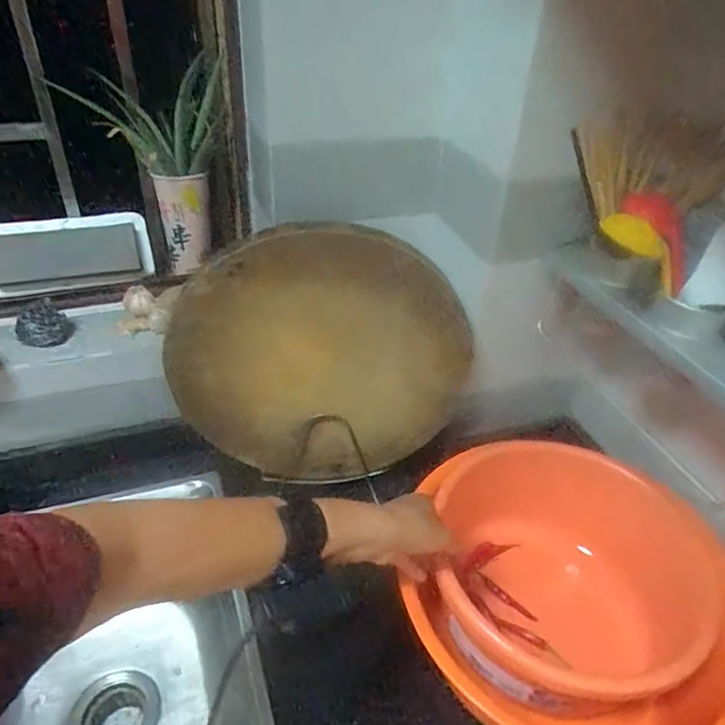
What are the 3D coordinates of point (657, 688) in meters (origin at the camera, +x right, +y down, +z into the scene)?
(0.256, 0.282, 0.508)

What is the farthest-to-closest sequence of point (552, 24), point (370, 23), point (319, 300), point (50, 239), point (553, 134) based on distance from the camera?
point (50, 239)
point (370, 23)
point (319, 300)
point (553, 134)
point (552, 24)

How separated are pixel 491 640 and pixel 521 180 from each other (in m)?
0.475

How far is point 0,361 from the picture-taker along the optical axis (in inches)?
28.97

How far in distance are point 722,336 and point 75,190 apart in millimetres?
998

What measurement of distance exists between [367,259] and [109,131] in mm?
467

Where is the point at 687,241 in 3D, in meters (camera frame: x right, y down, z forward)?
(0.344, -0.128, 0.621)

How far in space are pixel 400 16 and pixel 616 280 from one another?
16.78 inches

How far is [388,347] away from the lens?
2.361 ft

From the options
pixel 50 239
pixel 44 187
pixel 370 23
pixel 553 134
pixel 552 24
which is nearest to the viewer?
pixel 552 24

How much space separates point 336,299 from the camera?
0.683 m

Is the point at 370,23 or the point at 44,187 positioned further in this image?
the point at 44,187

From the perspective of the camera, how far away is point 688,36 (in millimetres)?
553

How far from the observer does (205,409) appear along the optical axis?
74.6cm

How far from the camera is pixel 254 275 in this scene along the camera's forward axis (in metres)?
0.644

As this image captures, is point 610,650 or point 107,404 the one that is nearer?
point 610,650

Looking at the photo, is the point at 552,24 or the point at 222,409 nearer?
the point at 552,24

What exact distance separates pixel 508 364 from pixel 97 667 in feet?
2.316

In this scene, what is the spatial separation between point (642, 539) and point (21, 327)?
0.812 m

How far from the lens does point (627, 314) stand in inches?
24.87

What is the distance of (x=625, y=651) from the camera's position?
70.6cm

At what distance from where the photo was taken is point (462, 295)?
836mm

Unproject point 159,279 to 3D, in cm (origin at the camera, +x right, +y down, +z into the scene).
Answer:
(-31.5, -12.8, 90.9)
